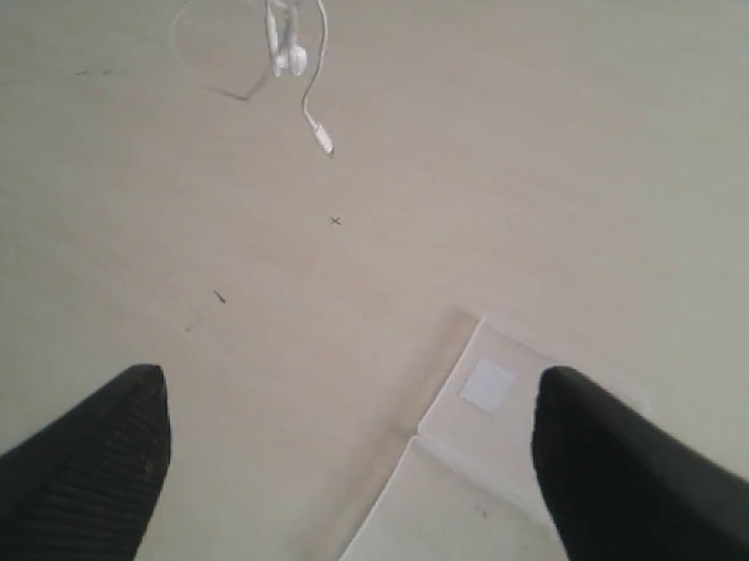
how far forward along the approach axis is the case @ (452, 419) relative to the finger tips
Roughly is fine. 0.22 metres
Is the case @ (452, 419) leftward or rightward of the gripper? Right
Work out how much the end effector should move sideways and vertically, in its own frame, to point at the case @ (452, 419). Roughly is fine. Right by 0.07 metres and down by 0.17 metres
